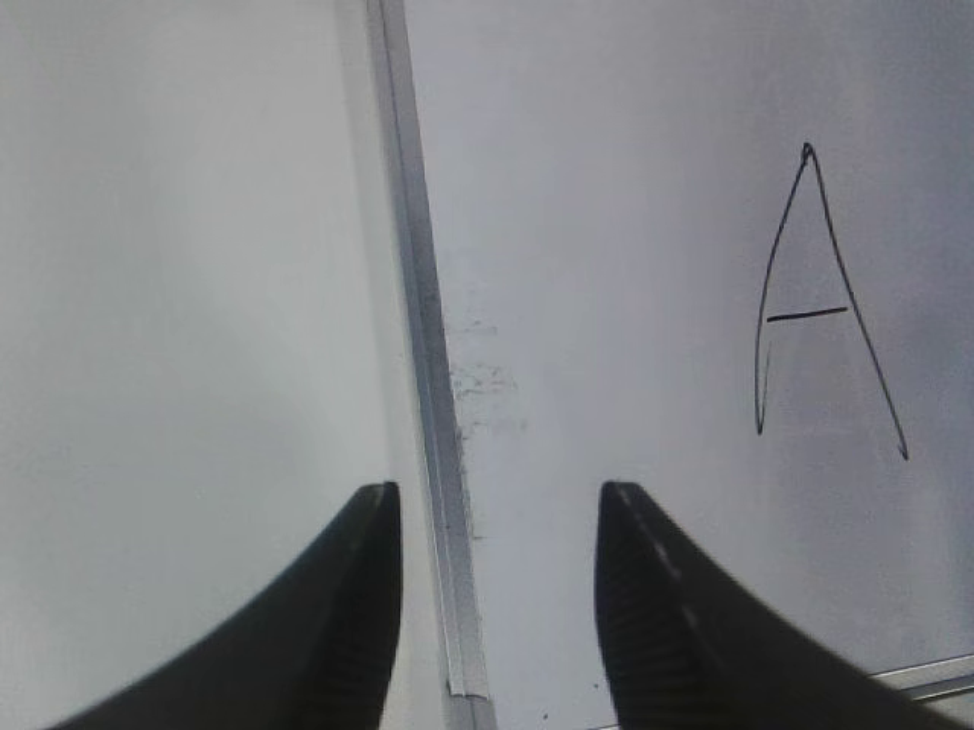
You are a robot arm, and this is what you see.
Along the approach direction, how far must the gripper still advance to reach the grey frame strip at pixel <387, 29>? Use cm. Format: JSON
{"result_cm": 29.5}
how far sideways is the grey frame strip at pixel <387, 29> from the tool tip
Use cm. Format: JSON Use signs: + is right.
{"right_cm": -5.3}
